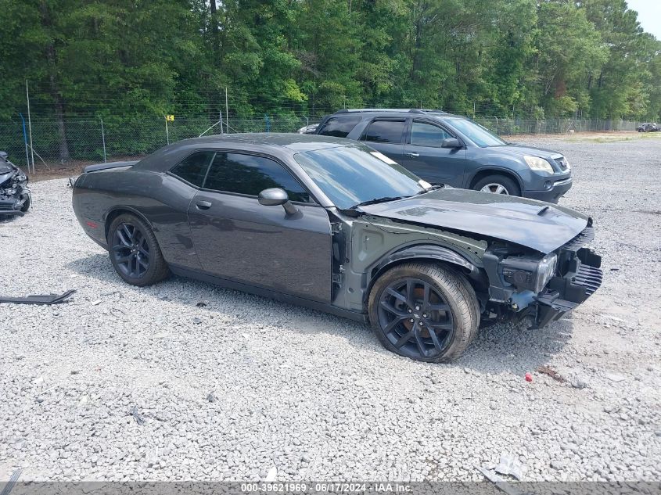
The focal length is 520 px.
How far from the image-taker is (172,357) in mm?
3955

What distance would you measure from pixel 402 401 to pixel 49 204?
33.3ft

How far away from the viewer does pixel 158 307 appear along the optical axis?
4.95 meters

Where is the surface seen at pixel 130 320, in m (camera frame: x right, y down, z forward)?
(-1.79, 0.65, 4.66)

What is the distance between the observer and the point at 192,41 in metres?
22.8

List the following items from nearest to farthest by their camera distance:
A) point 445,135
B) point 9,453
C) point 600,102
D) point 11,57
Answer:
point 9,453 → point 445,135 → point 11,57 → point 600,102

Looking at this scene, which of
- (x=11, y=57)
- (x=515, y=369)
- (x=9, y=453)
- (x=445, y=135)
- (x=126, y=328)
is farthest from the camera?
(x=11, y=57)

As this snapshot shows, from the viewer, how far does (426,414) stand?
3.19m

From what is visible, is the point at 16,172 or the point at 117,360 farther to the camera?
the point at 16,172

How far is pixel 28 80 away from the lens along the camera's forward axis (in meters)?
18.2

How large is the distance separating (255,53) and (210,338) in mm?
23807

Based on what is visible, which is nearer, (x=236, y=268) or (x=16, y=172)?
(x=236, y=268)

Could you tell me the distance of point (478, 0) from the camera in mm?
41031

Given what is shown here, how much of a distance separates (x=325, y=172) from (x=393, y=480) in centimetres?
264

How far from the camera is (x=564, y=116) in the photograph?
62562 millimetres

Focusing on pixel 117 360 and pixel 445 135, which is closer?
pixel 117 360

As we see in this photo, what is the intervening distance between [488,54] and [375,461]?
5004 centimetres

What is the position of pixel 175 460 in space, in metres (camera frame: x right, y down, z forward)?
(-0.84, 1.15, 2.82)

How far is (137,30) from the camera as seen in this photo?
20188mm

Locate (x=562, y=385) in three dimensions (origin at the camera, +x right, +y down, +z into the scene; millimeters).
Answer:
(1567, 932, 3537)

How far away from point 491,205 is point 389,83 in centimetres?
3372

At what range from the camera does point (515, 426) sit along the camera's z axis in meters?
3.07

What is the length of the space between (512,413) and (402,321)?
1.01 m
